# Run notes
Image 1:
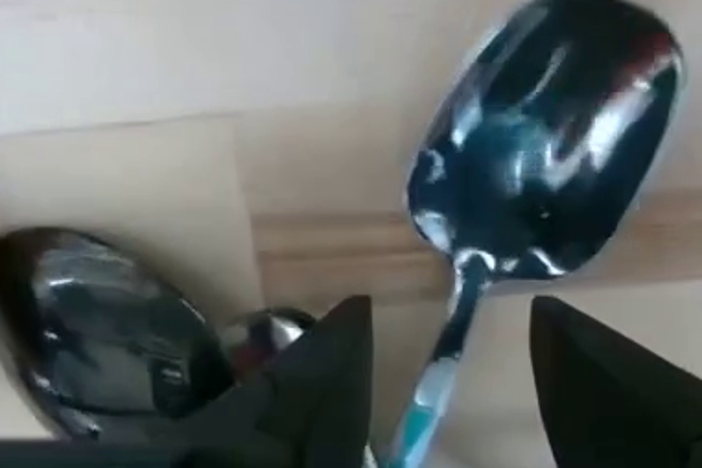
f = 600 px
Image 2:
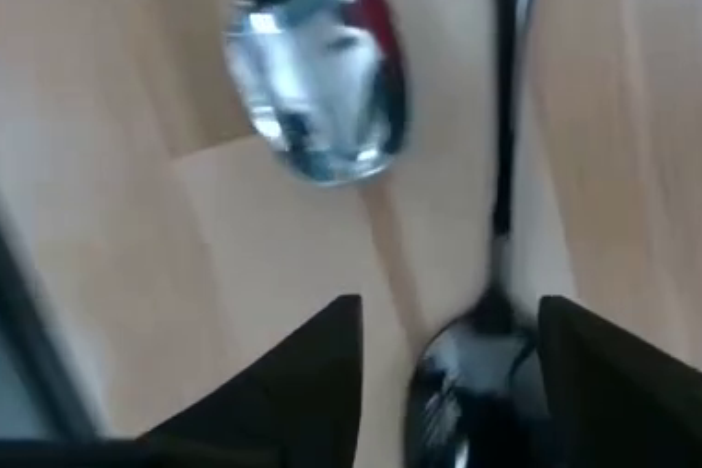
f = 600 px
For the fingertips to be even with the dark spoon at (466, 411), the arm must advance 2.6 cm.
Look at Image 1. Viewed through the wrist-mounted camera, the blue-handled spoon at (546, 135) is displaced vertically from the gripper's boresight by 3.5 cm up.
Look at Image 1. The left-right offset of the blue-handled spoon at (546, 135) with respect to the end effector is 1.4 cm to the right.
